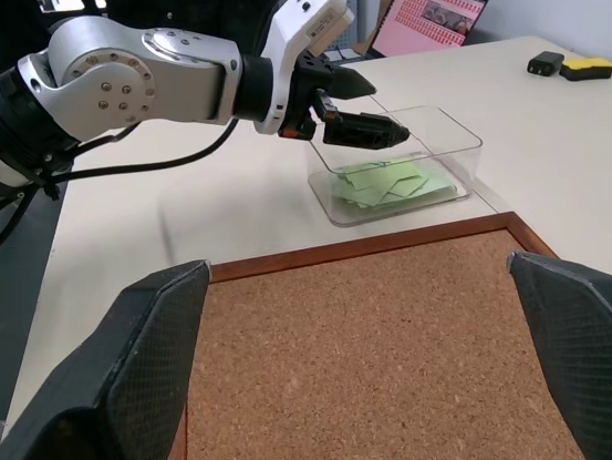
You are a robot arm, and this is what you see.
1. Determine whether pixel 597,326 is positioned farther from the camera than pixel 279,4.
No.
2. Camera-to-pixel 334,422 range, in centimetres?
23.4 cm from the camera.
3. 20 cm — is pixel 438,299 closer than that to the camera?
No.
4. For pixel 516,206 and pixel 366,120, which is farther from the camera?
Pixel 516,206 is the more distant one.
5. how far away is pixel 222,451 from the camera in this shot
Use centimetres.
Roughly 22.6 cm.
